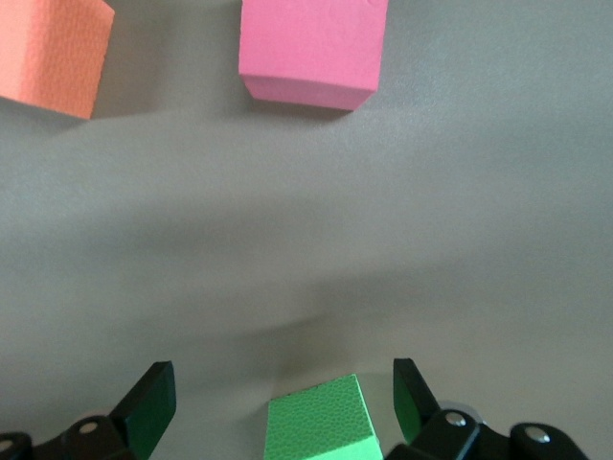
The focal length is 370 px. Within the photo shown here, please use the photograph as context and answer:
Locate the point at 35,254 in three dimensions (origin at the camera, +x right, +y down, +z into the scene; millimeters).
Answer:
(-163, 14, 220)

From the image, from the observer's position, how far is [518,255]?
23.4cm

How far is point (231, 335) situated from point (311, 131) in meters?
0.135

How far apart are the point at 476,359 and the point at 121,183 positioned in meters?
0.250

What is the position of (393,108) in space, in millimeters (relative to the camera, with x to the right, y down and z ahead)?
(49, -72, 215)

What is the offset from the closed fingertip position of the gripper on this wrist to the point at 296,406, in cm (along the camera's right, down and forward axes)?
(0.3, 4.9, 6.5)

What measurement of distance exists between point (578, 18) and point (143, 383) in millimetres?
287

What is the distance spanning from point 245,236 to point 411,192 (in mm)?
103

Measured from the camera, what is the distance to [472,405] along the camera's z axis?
0.823ft

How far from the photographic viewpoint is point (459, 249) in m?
0.231

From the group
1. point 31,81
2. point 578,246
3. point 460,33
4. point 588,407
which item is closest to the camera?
point 31,81

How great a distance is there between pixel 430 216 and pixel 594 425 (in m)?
0.194

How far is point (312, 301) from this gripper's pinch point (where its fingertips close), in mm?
72

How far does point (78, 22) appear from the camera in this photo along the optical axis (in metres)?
0.173

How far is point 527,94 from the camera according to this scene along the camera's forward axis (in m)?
0.217

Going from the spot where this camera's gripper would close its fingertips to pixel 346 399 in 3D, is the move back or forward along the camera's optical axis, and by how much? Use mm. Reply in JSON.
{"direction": "forward", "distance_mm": 57}

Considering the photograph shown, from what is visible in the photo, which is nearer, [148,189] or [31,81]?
[31,81]

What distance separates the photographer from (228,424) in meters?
0.244

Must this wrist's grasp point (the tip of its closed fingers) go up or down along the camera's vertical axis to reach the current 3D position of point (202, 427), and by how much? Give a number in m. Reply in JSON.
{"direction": "down", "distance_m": 0.070}

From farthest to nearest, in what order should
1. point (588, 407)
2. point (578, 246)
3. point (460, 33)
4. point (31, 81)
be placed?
point (588, 407), point (578, 246), point (460, 33), point (31, 81)

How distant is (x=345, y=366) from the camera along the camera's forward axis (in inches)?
9.50

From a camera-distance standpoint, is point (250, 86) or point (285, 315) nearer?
point (250, 86)

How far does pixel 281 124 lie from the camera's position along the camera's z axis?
0.214m

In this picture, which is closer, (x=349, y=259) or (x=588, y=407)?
(x=349, y=259)

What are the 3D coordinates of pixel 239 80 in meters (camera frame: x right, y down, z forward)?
(-0.039, -0.085, 0.209)

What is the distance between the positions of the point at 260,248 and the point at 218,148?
64 millimetres

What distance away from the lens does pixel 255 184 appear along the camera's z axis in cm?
21.9
